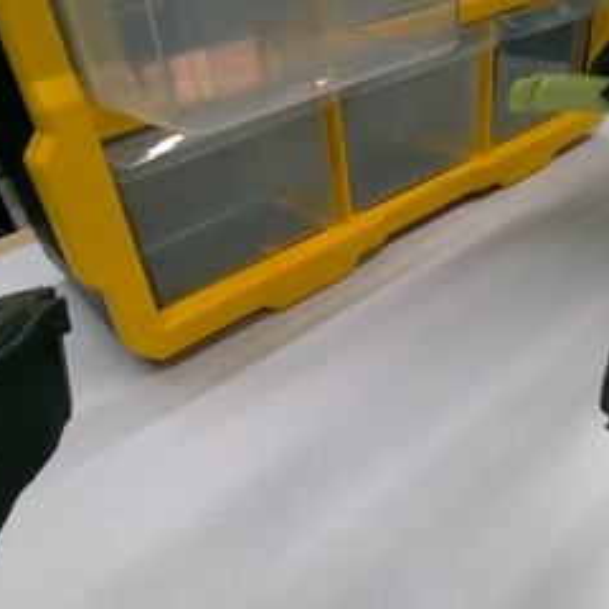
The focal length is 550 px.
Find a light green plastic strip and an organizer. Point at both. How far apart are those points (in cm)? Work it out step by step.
Light green plastic strip: at (549, 92), depth: about 23.3 cm
Organizer: at (204, 224), depth: about 25.7 cm
Gap across the image: about 15.9 cm
Depth gap = 25.7 - 23.3 = 2.4 cm
Total distance = sqrt(gap across the image^2 + depth gap^2) = sqrt(15.9^2 + 2.4^2) = 16.1 cm
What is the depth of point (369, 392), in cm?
23.2
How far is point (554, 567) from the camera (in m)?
0.162
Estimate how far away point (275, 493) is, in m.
0.197
